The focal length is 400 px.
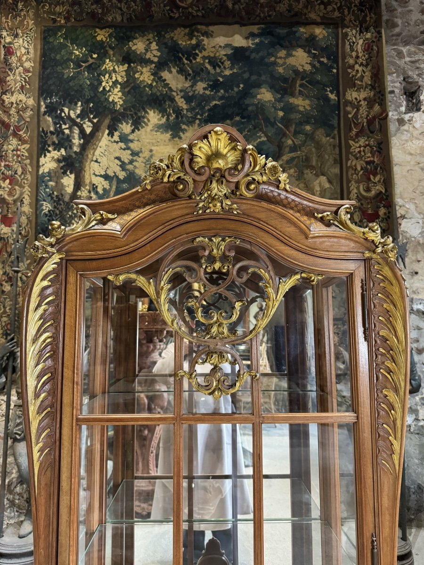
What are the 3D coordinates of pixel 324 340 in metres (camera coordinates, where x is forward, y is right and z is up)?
(0.99, 0.28, -0.14)

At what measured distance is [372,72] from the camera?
66.7 inches

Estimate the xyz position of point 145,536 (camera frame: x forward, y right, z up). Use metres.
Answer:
(0.97, -0.16, -0.62)

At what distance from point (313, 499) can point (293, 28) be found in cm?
180

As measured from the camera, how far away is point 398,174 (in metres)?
1.66

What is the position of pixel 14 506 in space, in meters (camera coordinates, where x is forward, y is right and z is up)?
(1.52, -0.76, -0.86)

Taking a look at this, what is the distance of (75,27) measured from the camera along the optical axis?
5.65ft

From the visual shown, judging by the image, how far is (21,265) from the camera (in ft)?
5.24

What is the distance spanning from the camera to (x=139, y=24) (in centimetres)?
172

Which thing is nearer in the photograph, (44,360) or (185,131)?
(44,360)

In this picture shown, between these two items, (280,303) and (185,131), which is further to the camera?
(185,131)

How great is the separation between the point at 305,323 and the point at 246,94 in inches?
45.5

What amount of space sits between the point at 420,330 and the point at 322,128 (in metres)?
0.93

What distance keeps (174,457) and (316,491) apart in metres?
0.37

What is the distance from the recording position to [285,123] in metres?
1.69

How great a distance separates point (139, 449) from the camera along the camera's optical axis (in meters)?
1.03

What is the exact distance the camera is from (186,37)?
171cm

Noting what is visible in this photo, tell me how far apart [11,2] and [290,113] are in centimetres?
132

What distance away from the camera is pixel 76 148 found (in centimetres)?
168

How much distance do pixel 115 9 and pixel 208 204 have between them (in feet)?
4.42
